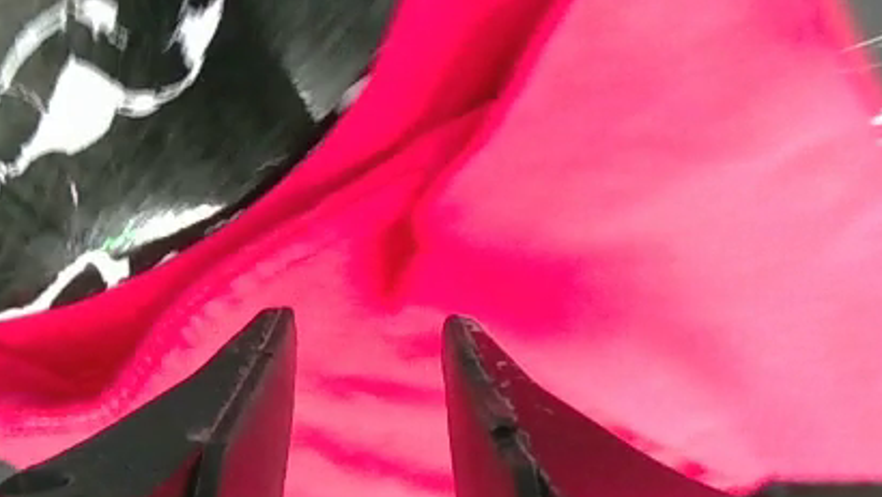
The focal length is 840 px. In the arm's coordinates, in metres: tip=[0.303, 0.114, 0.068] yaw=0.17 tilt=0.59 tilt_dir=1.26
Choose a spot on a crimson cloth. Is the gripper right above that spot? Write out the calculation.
Crimson cloth: pixel (607, 153)
Where the gripper would land: (311, 246)
Offset right in the image ~ 0.069 m
Offset up in the image ~ 0.020 m
Image right, in the arm's axes = (cos(yaw), sin(yaw)) = (cos(0.17), sin(0.17)) = (0.986, 0.169)
Image up, in the arm's axes = (-sin(yaw), cos(yaw)) = (-0.169, 0.986)
Move = offset right * image right + offset up * image up = 0.069 * (0.986, 0.169) + 0.020 * (-0.169, 0.986) = (0.065, 0.031) m
Target = tip + move = (0.303, 0.114) + (0.065, 0.031) = (0.368, 0.145) m
Length of the move = sqrt(0.065**2 + 0.031**2) = 0.072 m
Lined up (within 0.02 m)? 0.072 >= 0.02, so no
